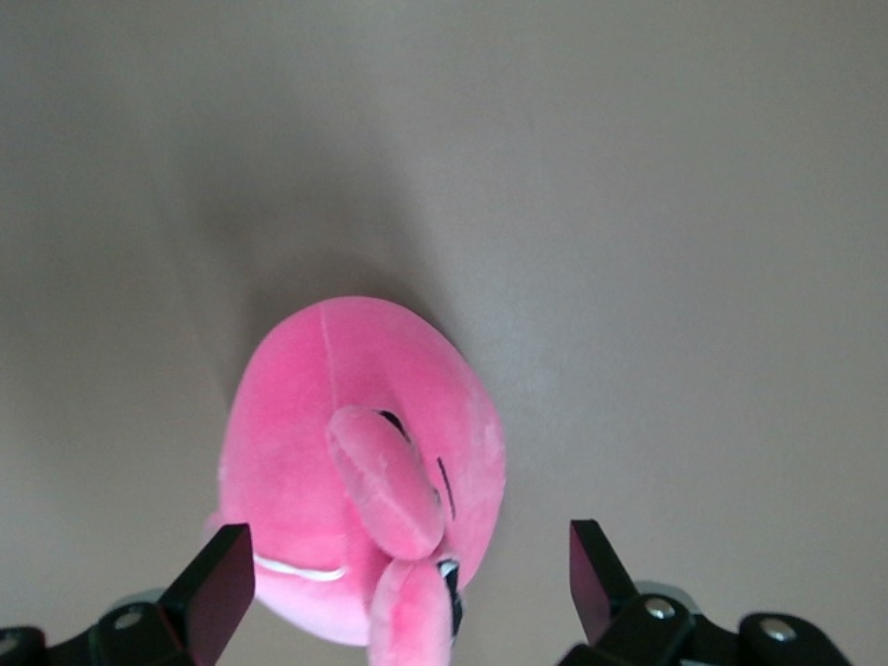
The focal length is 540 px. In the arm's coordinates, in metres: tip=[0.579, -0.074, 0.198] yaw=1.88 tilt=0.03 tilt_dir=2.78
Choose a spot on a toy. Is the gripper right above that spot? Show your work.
Toy: at (354, 458)
Spot straight below the gripper: (415, 483)
Gap right in the picture ≈ -0.023 m
Gap up in the picture ≈ 0.010 m
Picture right, in the arm's axes = (cos(yaw), sin(yaw)) = (cos(1.88), sin(1.88)) = (-0.304, 0.953)
Picture up, in the arm's axes = (-sin(yaw), cos(yaw)) = (-0.953, -0.304)
Move = gap right · picture right + gap up · picture up = -0.023 · (-0.304, 0.953) + 0.010 · (-0.953, -0.304) = (-0.003, -0.025) m
New position = tip + move = (0.579, -0.074) + (-0.003, -0.025) = (0.576, -0.099) m
Length of the move = √((-0.003)² + (-0.025)²) = 0.025 m
Lined up (within 0.02 m)? 0.025 ≥ 0.02, so no
